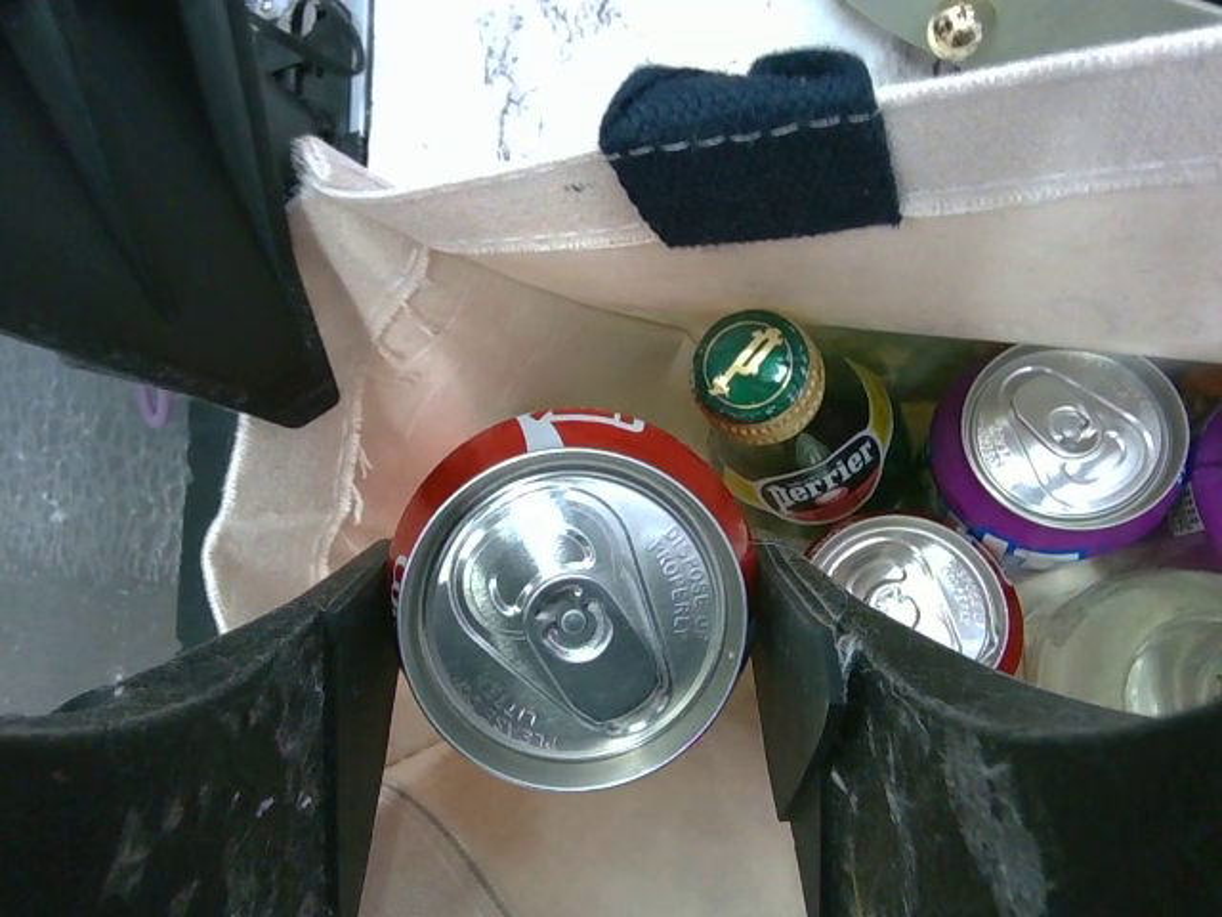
Prompt: i wonder if the red aluminium soda can seen at (575, 554) is wider than 2 centimeters
Response: yes

Prompt: Between the green cap and the red aluminium soda can seen at (575, 554), which is further from where the shot was taken? Tell me briefly.
Response: That would be the green cap.

Prompt: Tell me the distance between the red aluminium soda can seen at (575, 554) and the green cap seen at (757, 367). Measure in cm. Tell me briefly.
Response: Straight line: 6.2 centimeters.

Prompt: Quick check: width of the green cap, in cm? Tell me briefly.
Response: I'd estimate 2.8 centimeters.

